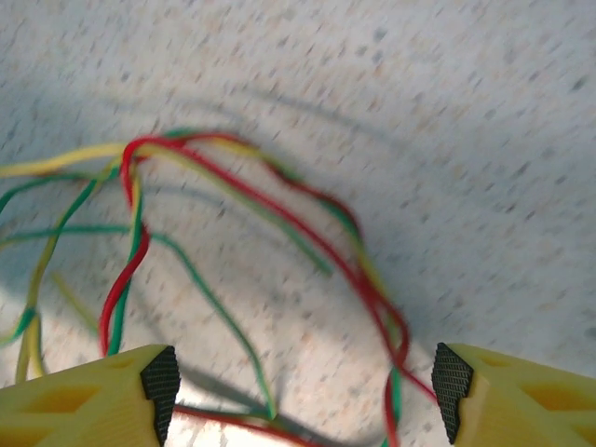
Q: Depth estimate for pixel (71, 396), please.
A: 0.073 metres.
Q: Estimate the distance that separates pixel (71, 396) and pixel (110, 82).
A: 0.137 metres.
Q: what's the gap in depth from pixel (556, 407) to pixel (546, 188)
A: 0.054 metres.
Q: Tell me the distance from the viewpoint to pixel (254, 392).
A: 0.139 metres.
